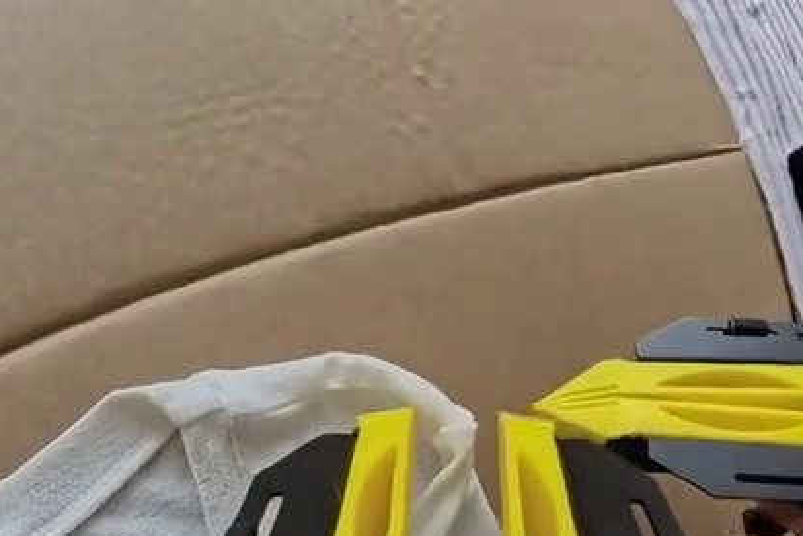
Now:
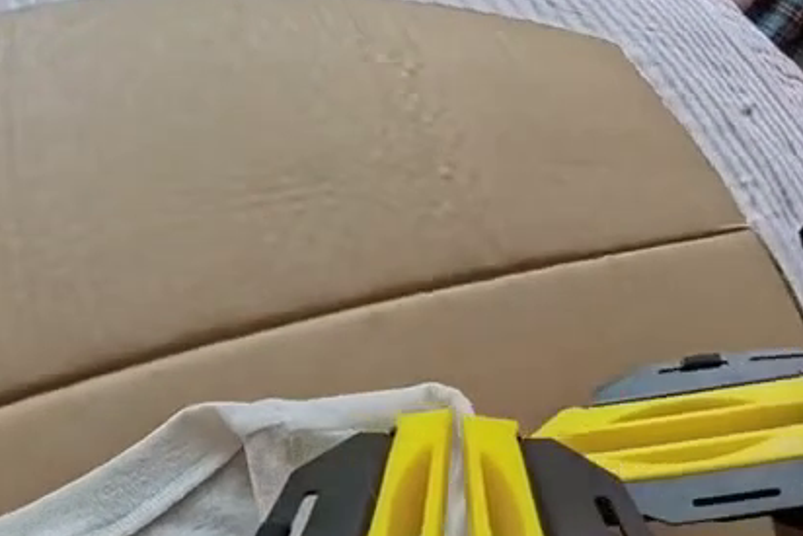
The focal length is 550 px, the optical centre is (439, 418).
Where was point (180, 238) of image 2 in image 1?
[99, 169]
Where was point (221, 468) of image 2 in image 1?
[157, 453]
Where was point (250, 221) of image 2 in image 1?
[182, 141]
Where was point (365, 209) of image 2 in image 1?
[320, 121]
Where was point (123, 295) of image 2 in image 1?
[36, 247]
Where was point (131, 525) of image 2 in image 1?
[68, 522]
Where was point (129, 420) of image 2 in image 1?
[55, 400]
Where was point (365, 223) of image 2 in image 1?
[319, 139]
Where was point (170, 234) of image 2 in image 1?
[87, 164]
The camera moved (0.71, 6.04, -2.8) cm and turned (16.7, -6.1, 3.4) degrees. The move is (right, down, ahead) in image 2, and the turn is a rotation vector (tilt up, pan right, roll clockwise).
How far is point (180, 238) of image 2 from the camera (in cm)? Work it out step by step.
In image 1: (99, 169)
Lens distortion: too large to triangulate
Depth ≈ 27.2 cm
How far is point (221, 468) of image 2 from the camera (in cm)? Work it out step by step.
In image 1: (157, 453)
Lens distortion: too large to triangulate
Depth ≈ 23.9 cm
